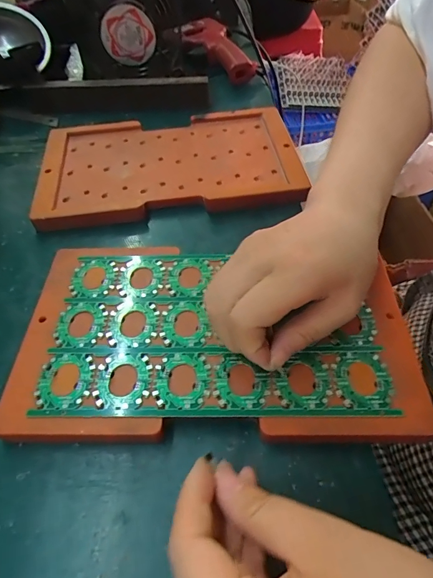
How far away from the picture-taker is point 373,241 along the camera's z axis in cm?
23.9

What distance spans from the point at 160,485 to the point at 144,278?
133 mm

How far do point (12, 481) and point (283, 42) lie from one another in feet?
4.837

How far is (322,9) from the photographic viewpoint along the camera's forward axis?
1.985 meters

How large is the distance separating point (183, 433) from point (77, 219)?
0.655 feet

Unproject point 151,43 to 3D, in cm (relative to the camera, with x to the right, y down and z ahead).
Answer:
(-7.4, -28.1, 44.2)

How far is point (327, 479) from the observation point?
0.663 ft

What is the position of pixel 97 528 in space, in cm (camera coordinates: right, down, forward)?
(-5.9, 11.9, 19.2)

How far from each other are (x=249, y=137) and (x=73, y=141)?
177 mm

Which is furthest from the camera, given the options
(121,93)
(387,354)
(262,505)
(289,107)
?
(289,107)

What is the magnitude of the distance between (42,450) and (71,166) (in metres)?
0.255

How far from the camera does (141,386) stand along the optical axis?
222 mm

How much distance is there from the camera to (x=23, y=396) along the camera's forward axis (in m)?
0.220

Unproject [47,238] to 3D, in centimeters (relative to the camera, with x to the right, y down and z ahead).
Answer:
(-14.3, -4.3, 32.7)

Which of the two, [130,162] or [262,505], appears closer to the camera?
[262,505]

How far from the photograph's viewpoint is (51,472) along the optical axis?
21.0cm

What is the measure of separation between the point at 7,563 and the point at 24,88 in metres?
0.445

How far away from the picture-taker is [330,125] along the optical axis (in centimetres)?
104.7

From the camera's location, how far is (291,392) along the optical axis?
217 mm

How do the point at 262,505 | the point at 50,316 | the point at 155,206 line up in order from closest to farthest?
the point at 262,505
the point at 50,316
the point at 155,206

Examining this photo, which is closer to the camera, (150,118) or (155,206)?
(155,206)

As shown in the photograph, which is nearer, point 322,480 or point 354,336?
point 322,480

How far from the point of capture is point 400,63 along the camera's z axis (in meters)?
0.295
